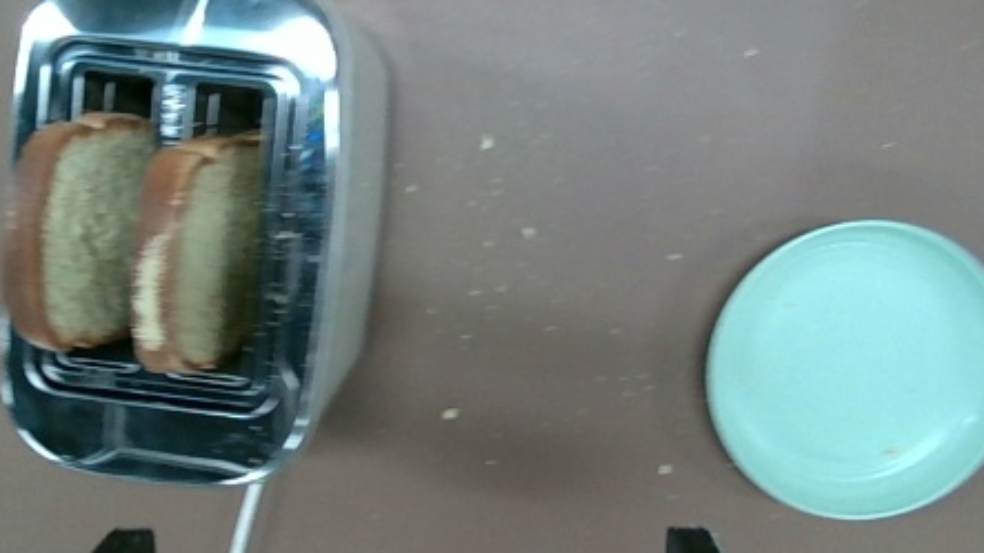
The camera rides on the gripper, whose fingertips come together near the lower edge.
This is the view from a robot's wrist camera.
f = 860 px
> For alignment with the slice at 69,234, is a left correction of the hand required?
yes
> Say the move that gets the fingers lined up with the toaster.
left: 115 mm, then up: 122 mm
> Vertically, in the gripper's view, how far is the slice at 69,234 from the jaws' center line?
up: 38 mm
